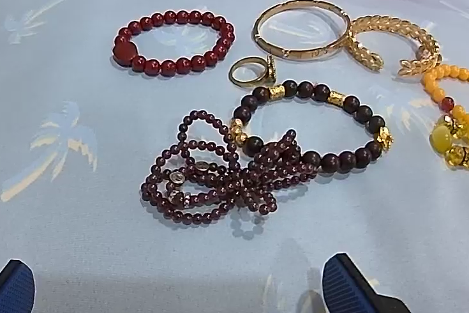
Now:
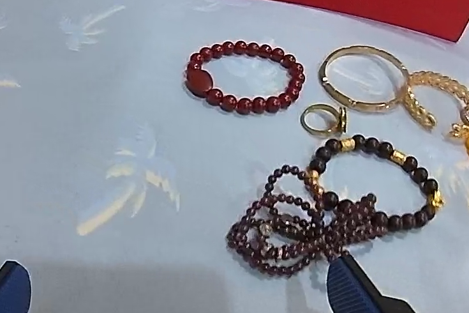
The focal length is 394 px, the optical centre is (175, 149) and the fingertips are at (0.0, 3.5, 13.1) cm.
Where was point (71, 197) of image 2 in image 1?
[0, 171]
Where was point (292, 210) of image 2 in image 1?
[207, 157]
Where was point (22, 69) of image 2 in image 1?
out of view
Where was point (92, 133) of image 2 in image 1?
[23, 112]
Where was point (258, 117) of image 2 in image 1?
[183, 77]
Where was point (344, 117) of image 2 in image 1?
[271, 65]
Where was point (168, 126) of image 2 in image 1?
[94, 96]
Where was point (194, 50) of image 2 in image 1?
[123, 25]
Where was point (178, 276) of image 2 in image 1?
[91, 231]
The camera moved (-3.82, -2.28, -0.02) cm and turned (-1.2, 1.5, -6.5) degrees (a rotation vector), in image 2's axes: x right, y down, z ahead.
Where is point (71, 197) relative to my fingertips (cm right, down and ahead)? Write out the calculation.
In image 1: (0, 171)
Lens distortion: too large to triangulate
Depth ~ 15.6 cm
Right of the camera ~ -4.3 cm
Down from the camera ~ 2.0 cm
From the fingertips = (right, down, depth) - fingertips = (-4.3, 2.0, 15.6) - (0.0, 3.5, 13.1) = (-4.3, -1.5, 2.5) cm
Between the fingers? no
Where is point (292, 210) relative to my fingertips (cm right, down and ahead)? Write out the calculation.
In image 1: (207, 157)
Lens distortion: small
Corrected for the turn = (207, 157) rotated by (1.2, -1.5, 6.5) degrees = (196, 152)
Parallax in x = 196 - 292 = -96 px
Pixels from centre = 196 - 175 = 21 px
Depth = (focal length * move right - pixels from centre * move ahead) / parallax = (394 * (-3.82) - 21 * (-0.02)) / (-96) = (-1505.08 - (-0.42)) / (-96) = -1504.66 / (-96) = 15.7 cm
Right of the camera ~ 4.9 cm
Down from the camera ~ 2.6 cm
From the fingertips = (right, down, depth) - fingertips = (4.9, 2.6, 15.7) - (0.0, 3.5, 13.1) = (4.9, -0.9, 2.6) cm
Between the fingers? no
